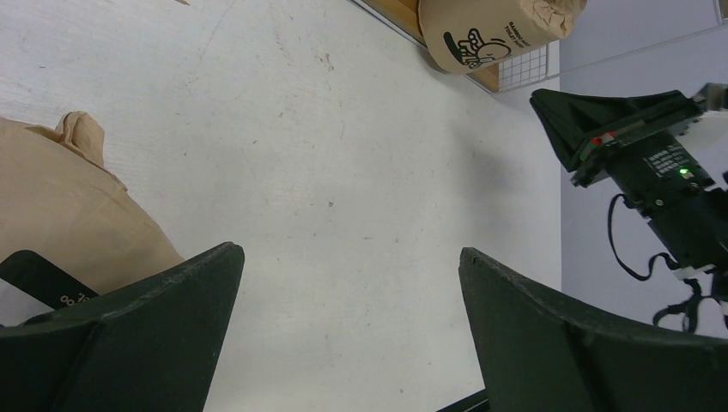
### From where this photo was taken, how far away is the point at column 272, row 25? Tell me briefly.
Its depth is about 29.5 cm.

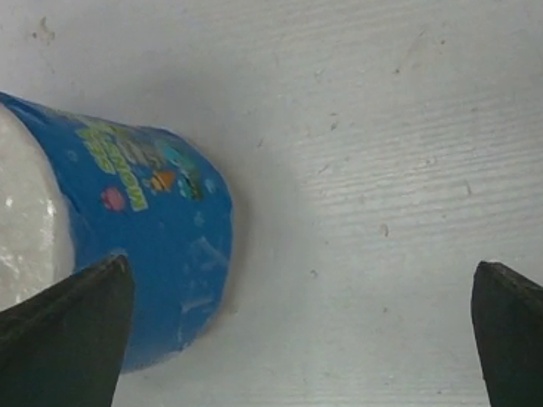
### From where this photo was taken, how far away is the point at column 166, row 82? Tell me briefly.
Its depth is about 31.9 cm.

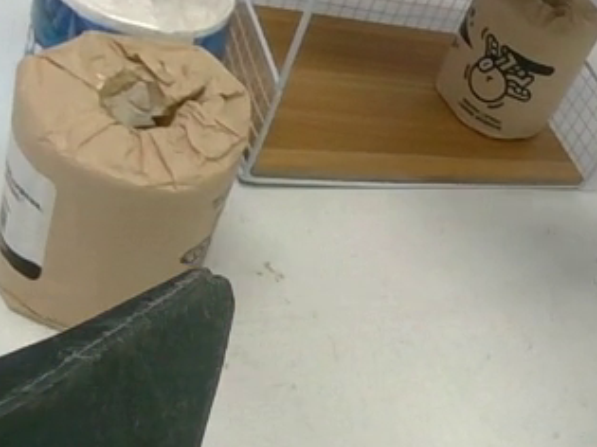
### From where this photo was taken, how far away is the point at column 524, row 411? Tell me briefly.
Its depth is about 49.7 cm.

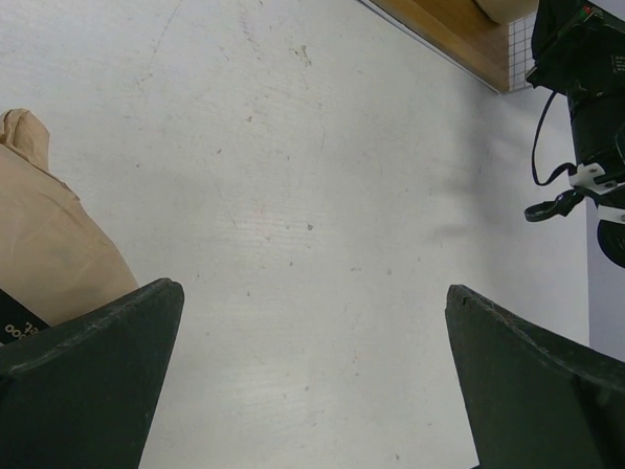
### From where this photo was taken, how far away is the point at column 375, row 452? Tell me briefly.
Its depth is about 36.0 cm.

